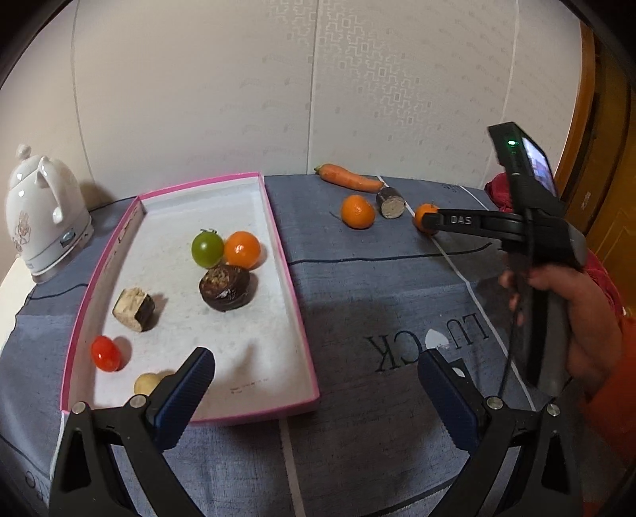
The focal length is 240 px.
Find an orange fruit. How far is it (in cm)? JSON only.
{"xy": [356, 210], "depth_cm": 25.9}
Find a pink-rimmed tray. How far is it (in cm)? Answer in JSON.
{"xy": [266, 376], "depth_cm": 15.3}
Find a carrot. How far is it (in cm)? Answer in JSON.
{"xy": [336, 175], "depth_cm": 34.5}
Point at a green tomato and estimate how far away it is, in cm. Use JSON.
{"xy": [206, 250], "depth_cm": 20.2}
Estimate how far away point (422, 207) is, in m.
0.272
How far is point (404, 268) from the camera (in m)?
0.237
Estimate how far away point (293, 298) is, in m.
0.164
